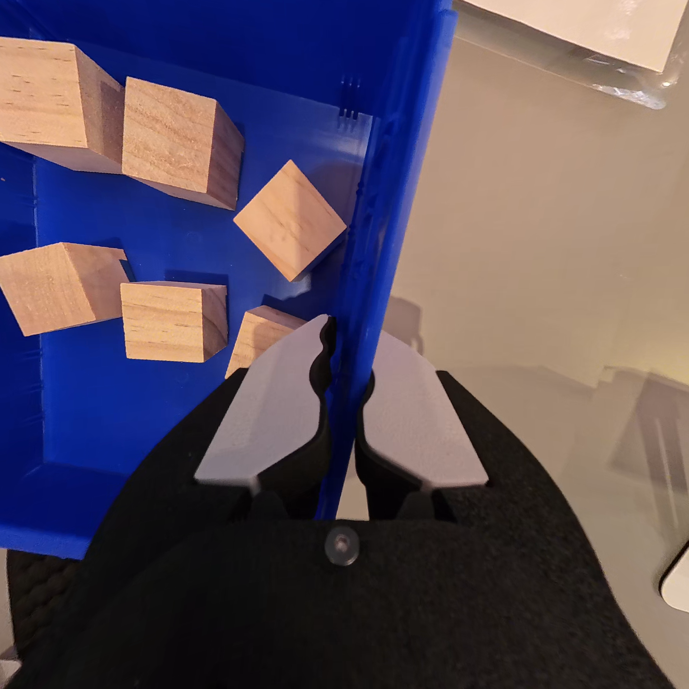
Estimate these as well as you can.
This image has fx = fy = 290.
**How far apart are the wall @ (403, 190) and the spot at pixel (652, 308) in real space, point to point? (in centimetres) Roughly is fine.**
26

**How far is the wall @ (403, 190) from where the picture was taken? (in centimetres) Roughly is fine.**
8

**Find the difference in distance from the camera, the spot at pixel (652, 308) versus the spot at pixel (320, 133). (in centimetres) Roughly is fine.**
6

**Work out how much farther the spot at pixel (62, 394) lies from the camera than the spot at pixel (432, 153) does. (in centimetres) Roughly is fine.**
3

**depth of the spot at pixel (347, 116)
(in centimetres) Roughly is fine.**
16

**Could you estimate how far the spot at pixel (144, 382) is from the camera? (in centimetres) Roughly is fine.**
19

